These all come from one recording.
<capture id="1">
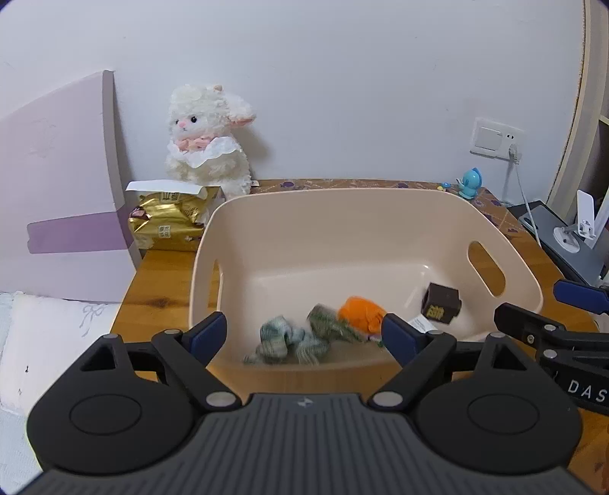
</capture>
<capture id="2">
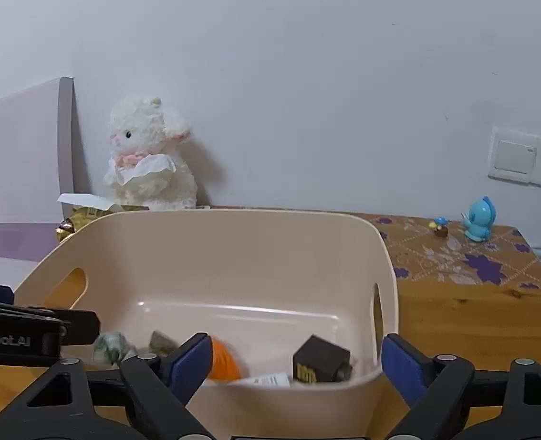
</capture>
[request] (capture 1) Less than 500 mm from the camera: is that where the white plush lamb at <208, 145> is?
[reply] yes
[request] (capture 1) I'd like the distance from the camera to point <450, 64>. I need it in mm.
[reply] Roughly 444 mm.
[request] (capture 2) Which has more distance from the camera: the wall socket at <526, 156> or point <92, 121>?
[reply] I think point <92, 121>.
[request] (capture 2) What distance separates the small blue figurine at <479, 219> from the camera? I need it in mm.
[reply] It's about 489 mm away.
